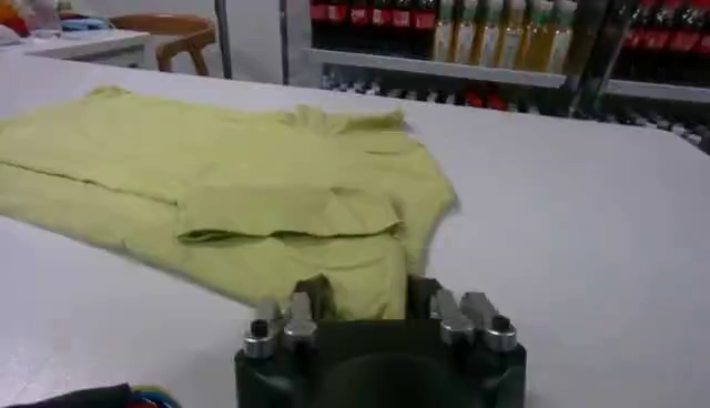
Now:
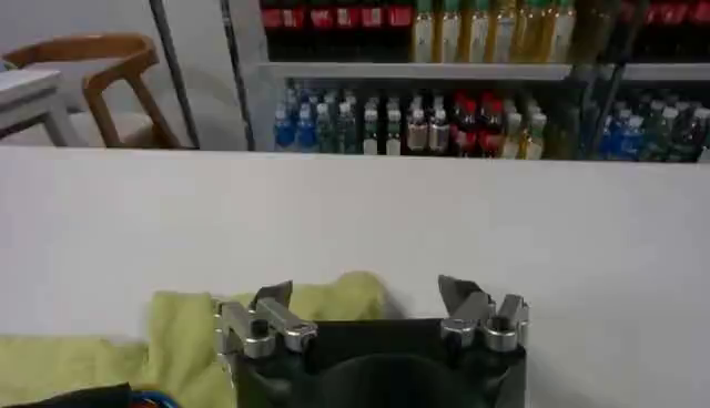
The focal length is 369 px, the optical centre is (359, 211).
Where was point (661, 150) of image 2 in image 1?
hidden
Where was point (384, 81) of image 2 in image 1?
[406, 75]
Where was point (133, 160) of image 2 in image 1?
[220, 84]
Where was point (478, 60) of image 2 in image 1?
[487, 64]
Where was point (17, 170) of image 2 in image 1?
[144, 82]
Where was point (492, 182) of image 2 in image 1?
[458, 117]
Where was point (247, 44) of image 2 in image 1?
[296, 31]
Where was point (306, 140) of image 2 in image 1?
hidden
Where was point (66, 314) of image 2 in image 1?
[197, 138]
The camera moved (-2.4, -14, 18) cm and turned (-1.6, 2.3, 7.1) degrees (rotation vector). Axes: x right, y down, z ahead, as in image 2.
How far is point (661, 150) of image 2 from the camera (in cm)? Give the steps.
Match in image 1: hidden, so can't triangulate
Depth by eye ~ 108.5 cm
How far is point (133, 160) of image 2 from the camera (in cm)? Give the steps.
Match in image 1: (220, 84)
Lens distortion: small
Corrected for the turn = (220, 84) rotated by (1.6, -2.3, -7.1) degrees = (186, 90)
Parallax in y = 90 - 160 = -70 px
Pixels from centre = 90 - 211 = -121 px
Depth = (focal length * move down - pixels from centre * move ahead) / parallax = (369 * (-14) - (-121) * 18) / (-70) = (-5166 - (-2178)) / (-70) = -2988 / (-70) = 42.7 cm
